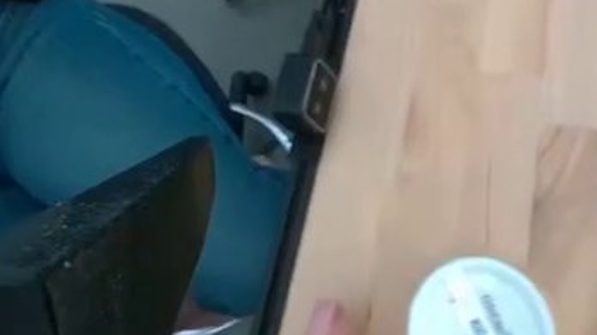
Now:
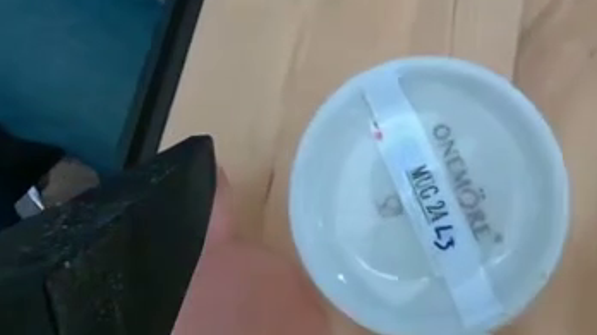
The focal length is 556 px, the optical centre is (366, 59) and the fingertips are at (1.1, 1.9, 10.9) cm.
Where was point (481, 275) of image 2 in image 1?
out of view
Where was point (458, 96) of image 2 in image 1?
[497, 282]
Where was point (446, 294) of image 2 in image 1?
out of view
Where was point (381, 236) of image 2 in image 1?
out of view
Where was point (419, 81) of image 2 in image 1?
[475, 271]
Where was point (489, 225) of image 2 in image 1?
out of view
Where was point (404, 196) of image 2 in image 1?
out of view
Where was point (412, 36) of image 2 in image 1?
[461, 205]
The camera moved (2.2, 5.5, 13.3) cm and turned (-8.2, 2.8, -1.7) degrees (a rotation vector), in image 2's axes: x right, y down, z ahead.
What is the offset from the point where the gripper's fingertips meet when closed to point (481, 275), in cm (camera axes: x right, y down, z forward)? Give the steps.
Match in image 1: out of view, so can't triangulate
Depth ≈ 11.9 cm
Right of the camera = (x - centre x) * depth / focal length = (481 - 366) * 11.9 / 556 = 2.5 cm
Down from the camera = (y - centre y) * depth / focal length = (275 - 59) * 11.9 / 556 = 4.6 cm
Offset = (right, down, depth) - fingertips = (2.5, 4.6, 11.9) - (1.1, 1.9, 10.9) = (1.4, 2.7, 1.0) cm
If I closed now, would that point be between the fingertips? no
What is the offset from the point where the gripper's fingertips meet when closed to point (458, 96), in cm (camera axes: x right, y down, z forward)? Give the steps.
Match in image 1: (497, 282)
Lens distortion: small
Corrected for the turn = (497, 282) rotated by (8.2, -2.8, 1.7) degrees = (458, 196)
Disparity in y = 196 - 96 = 100 px
Pixels from centre = 196 - 59 = 137 px
Depth = (focal length * move down - pixels from centre * move ahead) / disparity = (556 * 5.5 - 137 * 13.3) / 100 = (3058 - 1822.1) / 100 = 1235.9 / 100 = 12.4 cm
Right of the camera = (x - centre x) * depth / focal length = (458 - 366) * 12.4 / 556 = 2.1 cm
Down from the camera = (y - centre y) * depth / focal length = (96 - 59) * 12.4 / 556 = 0.8 cm
Offset = (right, down, depth) - fingertips = (2.1, 0.8, 12.4) - (1.1, 1.9, 10.9) = (1.0, -1.1, 1.5) cm
If I closed now, would that point be between the fingertips? no
